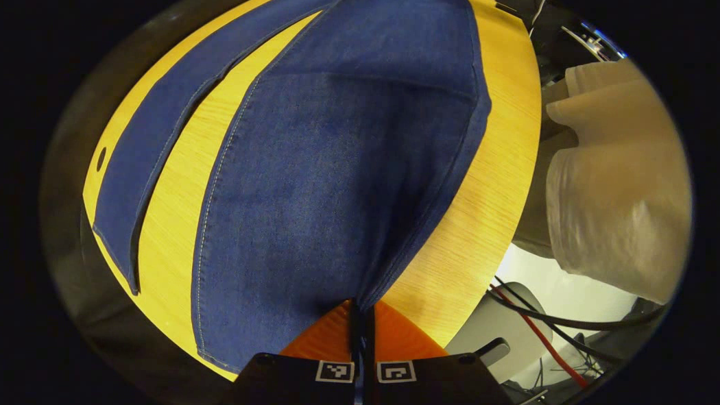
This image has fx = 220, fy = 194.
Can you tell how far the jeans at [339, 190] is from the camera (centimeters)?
13.4 centimeters.
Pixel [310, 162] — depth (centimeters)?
Pixel [310, 162] sits about 13.8 centimeters away.
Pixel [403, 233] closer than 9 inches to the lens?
yes
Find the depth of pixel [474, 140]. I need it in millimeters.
Looks like 130 millimeters.
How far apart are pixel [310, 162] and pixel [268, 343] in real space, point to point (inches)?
~6.3 inches
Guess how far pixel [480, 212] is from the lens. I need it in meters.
The depth is 0.133 meters.
